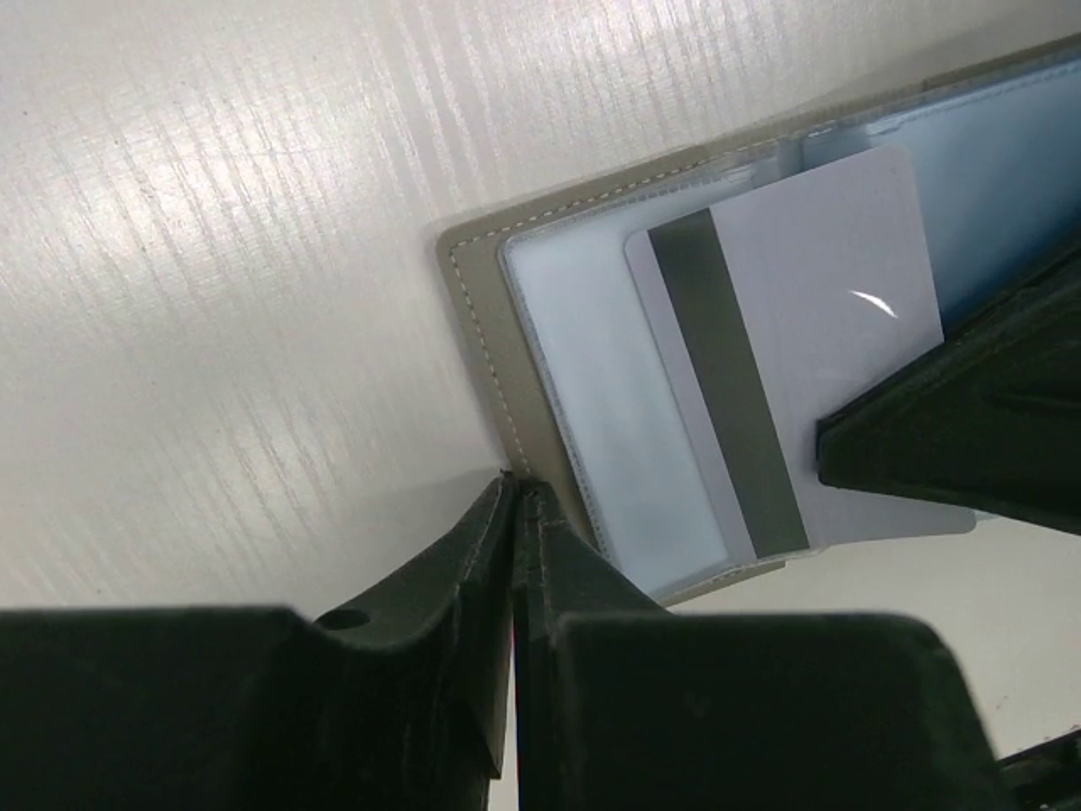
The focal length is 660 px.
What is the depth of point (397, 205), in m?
0.13
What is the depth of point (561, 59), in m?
0.12
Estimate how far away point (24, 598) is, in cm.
14.3
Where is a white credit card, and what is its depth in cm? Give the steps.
Location: (786, 296)
Edge pixels: (673, 385), (942, 336)
Apparent size = √((942 − 673)² + (385 − 336)²) = 273 px
Real size ≈ 5.6 cm
Distance from the camera = focal length × real size / apparent size = 660 × 5.6 / 273 = 13.5 cm
